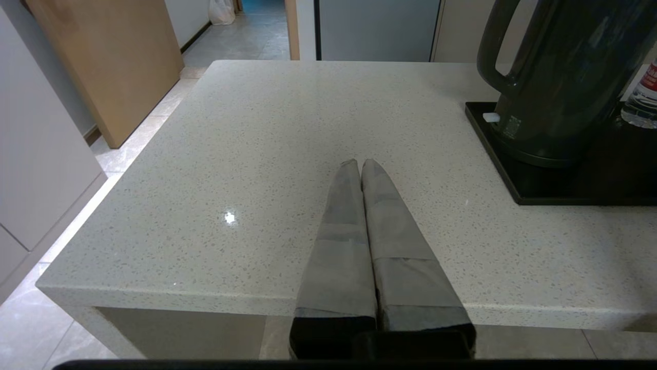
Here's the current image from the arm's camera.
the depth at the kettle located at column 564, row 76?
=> 399 millimeters
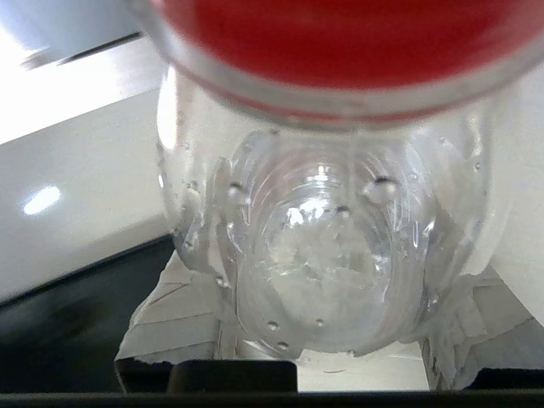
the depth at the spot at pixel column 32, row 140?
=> 448 millimeters
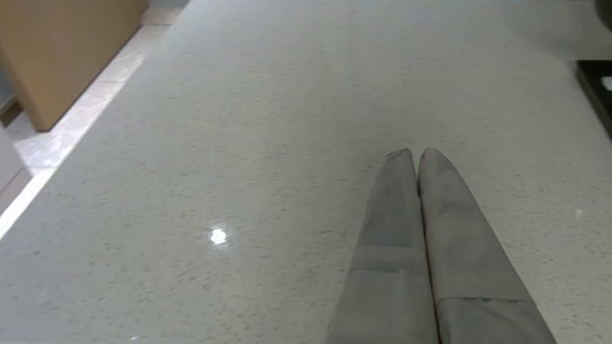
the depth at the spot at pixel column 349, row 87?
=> 580 millimeters
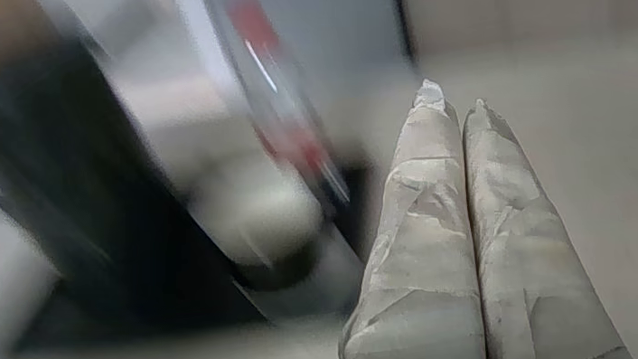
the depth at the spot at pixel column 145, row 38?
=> 3332 millimeters
